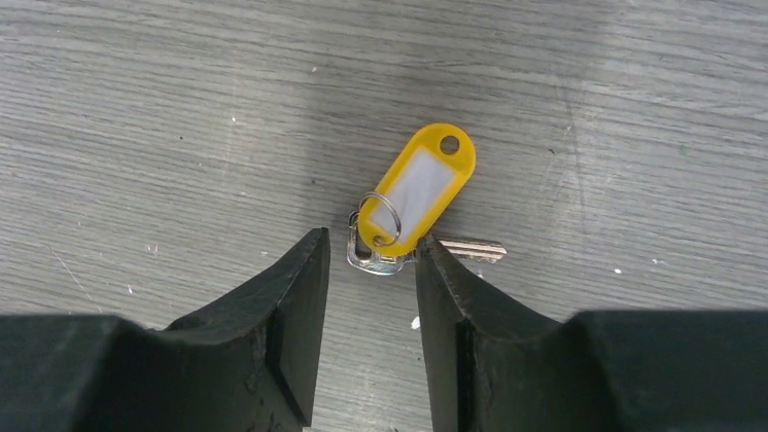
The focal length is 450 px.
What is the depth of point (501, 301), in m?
0.088
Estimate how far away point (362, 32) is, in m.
0.135
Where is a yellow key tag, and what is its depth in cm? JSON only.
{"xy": [428, 174], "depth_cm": 13.6}
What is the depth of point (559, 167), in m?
0.139
